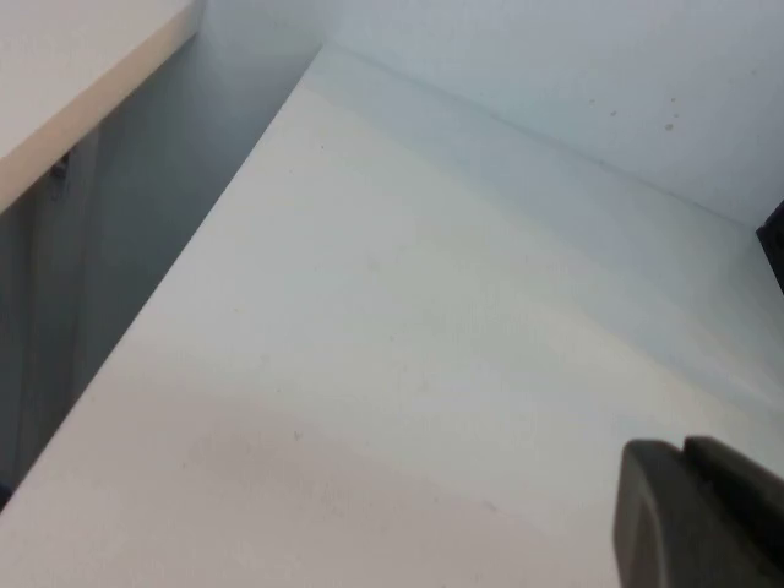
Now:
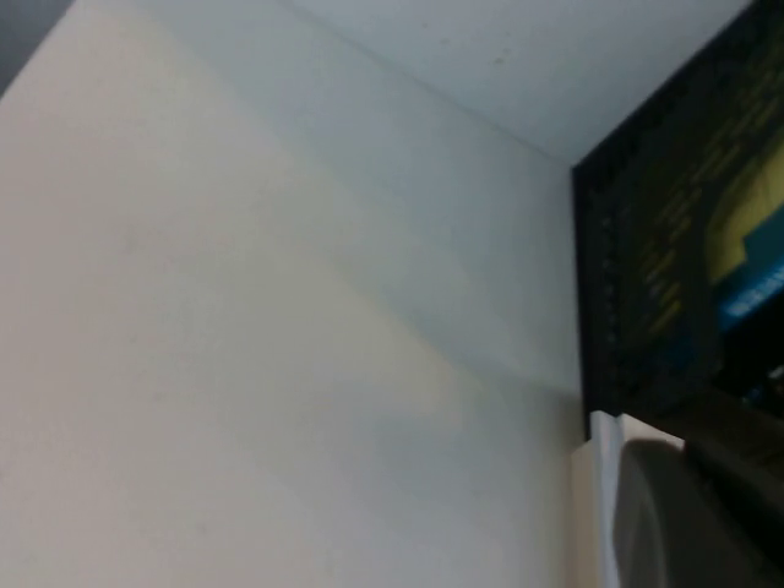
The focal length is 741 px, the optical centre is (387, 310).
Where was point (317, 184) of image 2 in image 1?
[514, 231]
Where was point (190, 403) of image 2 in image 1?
[445, 408]
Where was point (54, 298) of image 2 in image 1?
[309, 311]
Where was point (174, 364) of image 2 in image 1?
[423, 373]
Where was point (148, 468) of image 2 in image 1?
[420, 464]
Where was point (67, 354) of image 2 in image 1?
[329, 358]
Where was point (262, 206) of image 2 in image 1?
[470, 246]
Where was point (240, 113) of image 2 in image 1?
[435, 175]
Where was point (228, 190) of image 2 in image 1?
[438, 233]
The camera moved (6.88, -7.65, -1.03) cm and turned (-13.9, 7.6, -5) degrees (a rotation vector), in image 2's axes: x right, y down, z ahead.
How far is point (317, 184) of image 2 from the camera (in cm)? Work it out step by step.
Match in image 1: (514, 231)
Lens distortion: small
Corrected for the turn = (514, 231) rotated by (13.9, -7.6, 5) degrees = (433, 51)
Parallax in y = 51 − 184 = -133 px
Pixels from centre = 51 − 310 = -259 px
Depth = (focal length × move down − pixels from centre × move ahead) ÷ parallax = (741 × (-7.65) − (-259) × (-1.03)) ÷ (-133) = (-5668.65 − 266.77) ÷ (-133) = -5935.42 ÷ (-133) = 44.6 cm
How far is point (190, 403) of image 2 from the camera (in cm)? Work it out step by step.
Match in image 1: (445, 408)
Lens distortion: small
Corrected for the turn = (445, 408) rotated by (13.9, -7.6, 5) degrees = (345, 228)
Parallax in y = 228 − 403 = -175 px
Pixels from centre = 228 − 310 = -82 px
Depth = (focal length × move down − pixels from centre × move ahead) ÷ parallax = (741 × (-7.65) − (-82) × (-1.03)) ÷ (-175) = (-5668.65 − 84.46) ÷ (-175) = -5753.11 ÷ (-175) = 32.9 cm
